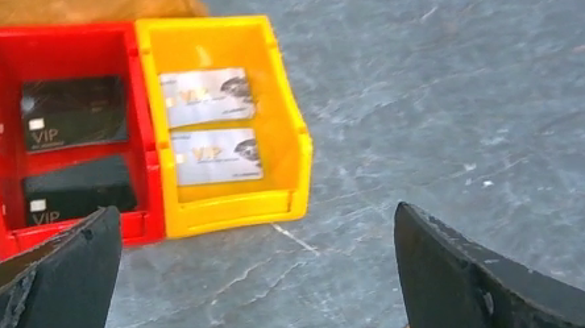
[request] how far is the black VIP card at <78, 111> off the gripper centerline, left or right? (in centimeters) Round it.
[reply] About 16 centimeters left, I think.
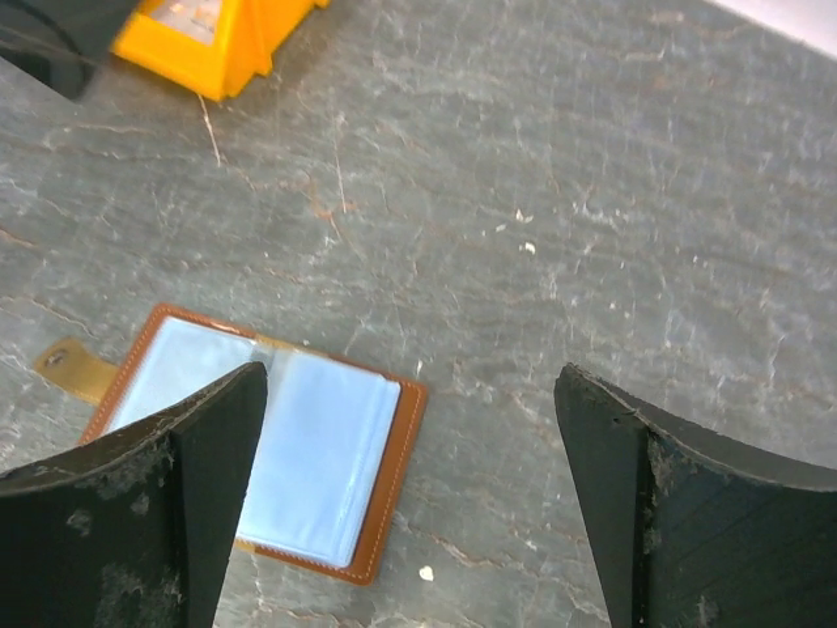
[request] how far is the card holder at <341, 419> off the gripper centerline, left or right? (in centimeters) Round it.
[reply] About 4 centimeters left, I think.
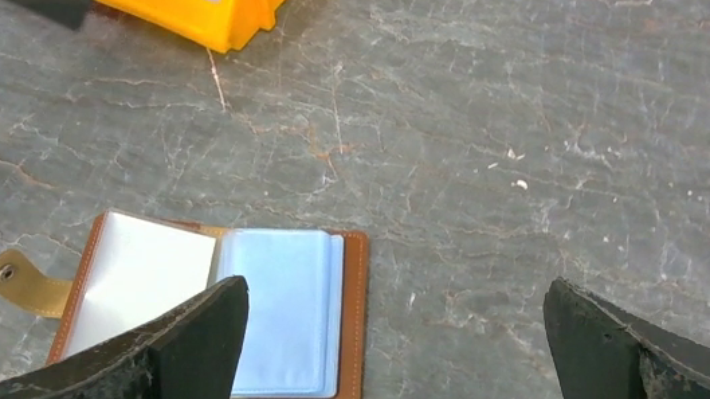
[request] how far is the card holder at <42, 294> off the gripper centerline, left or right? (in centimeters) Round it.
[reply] About 19 centimeters left, I think.
